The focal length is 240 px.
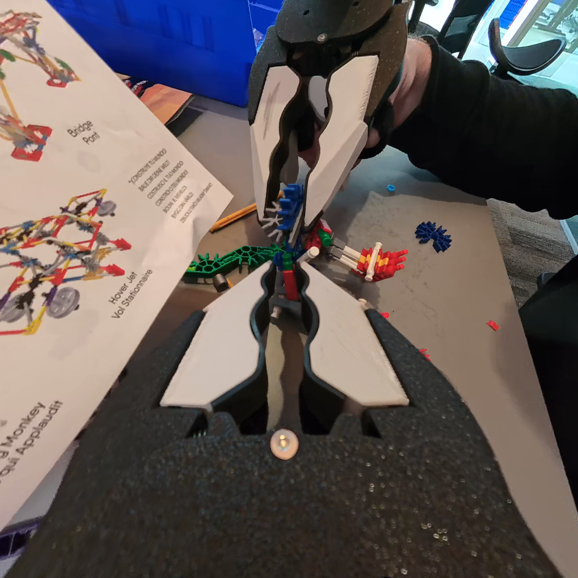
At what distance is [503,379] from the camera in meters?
0.197

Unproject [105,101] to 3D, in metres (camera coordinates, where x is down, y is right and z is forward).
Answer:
(-0.070, -0.069, 0.091)

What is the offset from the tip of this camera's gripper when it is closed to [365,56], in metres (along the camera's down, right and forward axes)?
(-0.117, 0.043, -0.013)

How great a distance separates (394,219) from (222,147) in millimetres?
209

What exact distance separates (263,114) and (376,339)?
0.500 ft

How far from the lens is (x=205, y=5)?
0.238 meters

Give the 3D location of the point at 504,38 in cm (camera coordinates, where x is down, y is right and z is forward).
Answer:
(-295.3, 254.8, 286.1)

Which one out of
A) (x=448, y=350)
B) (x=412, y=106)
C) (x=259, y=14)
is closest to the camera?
(x=448, y=350)

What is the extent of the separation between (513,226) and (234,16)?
6.681 feet

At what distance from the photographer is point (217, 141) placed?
28.0 centimetres

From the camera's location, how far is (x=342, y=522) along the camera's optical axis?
0.041 meters

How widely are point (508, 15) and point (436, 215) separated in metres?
5.032

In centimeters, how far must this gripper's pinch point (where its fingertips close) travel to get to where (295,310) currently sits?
5.0

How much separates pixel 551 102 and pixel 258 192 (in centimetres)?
32.3

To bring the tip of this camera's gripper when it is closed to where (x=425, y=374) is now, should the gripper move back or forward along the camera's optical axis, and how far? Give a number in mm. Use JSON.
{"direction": "back", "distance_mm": 81}

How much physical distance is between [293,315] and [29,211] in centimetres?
15.2

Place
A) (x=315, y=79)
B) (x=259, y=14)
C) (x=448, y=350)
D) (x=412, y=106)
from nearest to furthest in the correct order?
1. (x=315, y=79)
2. (x=448, y=350)
3. (x=412, y=106)
4. (x=259, y=14)

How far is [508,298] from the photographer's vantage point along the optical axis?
240 millimetres

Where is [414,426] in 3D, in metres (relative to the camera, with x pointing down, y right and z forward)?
(0.033, 0.030, 0.058)

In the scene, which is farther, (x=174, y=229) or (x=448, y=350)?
(x=448, y=350)

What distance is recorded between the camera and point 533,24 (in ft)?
8.635

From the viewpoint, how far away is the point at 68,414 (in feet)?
0.229

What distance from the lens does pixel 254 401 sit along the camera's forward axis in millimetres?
72

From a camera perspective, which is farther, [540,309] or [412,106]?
[540,309]

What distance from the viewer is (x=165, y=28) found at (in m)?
0.261

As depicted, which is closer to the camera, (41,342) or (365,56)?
(41,342)

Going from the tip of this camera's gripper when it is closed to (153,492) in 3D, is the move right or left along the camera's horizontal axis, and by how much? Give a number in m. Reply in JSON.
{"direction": "left", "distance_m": 0.025}
